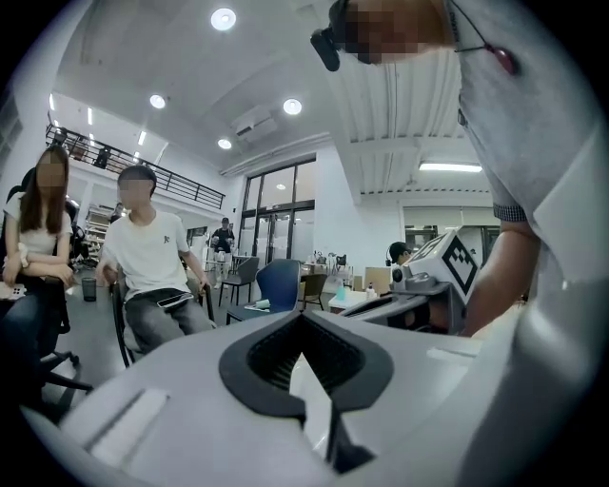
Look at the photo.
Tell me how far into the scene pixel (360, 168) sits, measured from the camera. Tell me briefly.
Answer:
Measured from the camera, pixel (360, 168) is 246.7 cm away.
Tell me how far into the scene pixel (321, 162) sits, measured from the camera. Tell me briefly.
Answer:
Measured from the camera, pixel (321, 162) is 420.7 cm away.
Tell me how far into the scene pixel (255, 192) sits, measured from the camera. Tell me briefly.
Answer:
Measured from the camera, pixel (255, 192) is 554.7 cm away.
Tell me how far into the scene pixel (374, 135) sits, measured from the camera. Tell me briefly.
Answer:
Measured from the camera, pixel (374, 135) is 163.3 cm away.
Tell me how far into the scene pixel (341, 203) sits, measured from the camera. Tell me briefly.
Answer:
Measured from the camera, pixel (341, 203) is 382.3 cm away.
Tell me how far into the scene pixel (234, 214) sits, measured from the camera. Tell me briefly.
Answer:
Measured from the camera, pixel (234, 214) is 541.4 cm away.
